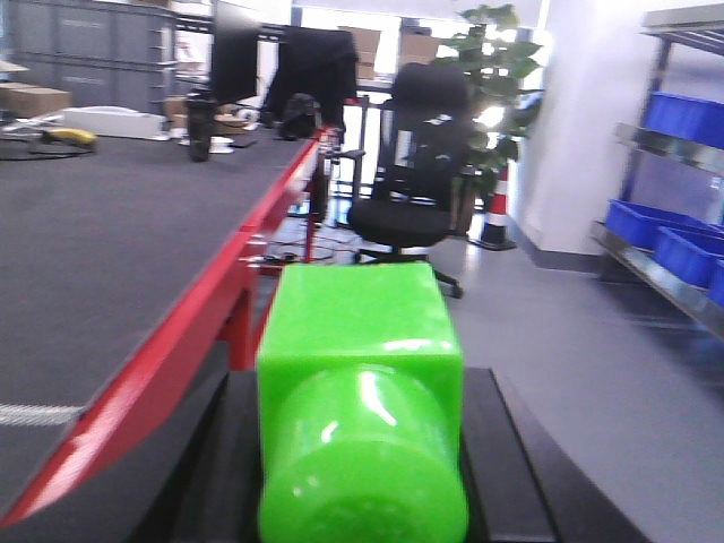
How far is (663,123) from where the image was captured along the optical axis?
7.721ft

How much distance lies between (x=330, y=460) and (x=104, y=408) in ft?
1.894

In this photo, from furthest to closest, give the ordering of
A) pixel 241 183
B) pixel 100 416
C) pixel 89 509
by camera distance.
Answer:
pixel 241 183 → pixel 100 416 → pixel 89 509

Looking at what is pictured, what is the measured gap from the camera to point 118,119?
5.884 ft

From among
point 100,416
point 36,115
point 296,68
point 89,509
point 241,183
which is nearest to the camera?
point 89,509

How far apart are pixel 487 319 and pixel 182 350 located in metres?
1.915

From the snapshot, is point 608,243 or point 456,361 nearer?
point 456,361

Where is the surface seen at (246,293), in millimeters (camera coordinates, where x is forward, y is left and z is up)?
(955, 172, -78)

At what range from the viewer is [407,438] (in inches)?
2.94

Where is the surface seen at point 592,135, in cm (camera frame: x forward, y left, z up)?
(280.3, -122.5, 56.2)

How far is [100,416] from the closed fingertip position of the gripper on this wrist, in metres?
0.527

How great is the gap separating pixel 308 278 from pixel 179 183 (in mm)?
1375

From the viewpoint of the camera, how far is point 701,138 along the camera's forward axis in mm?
2168

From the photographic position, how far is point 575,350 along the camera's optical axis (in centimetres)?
227.7

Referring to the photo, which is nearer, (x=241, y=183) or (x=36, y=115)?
(x=241, y=183)

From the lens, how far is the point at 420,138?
266.6cm

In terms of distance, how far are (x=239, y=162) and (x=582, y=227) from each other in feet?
6.649

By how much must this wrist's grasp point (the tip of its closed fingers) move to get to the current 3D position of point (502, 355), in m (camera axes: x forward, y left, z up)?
(2.063, -0.608, -0.391)

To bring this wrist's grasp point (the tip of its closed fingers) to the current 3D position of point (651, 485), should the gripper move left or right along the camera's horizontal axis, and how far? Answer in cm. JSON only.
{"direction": "right", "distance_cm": 86.6}

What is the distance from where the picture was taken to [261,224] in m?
1.177

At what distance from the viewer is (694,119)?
217.2 cm

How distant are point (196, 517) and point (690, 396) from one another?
2382 mm

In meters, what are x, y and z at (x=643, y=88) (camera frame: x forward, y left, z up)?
(2.698, -1.422, 0.763)

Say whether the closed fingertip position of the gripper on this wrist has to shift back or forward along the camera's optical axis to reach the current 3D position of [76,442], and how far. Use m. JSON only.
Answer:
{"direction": "forward", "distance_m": 0.406}

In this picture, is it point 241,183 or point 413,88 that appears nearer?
point 241,183

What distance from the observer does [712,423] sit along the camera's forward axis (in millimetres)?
1900

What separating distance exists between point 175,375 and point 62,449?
19.8 centimetres
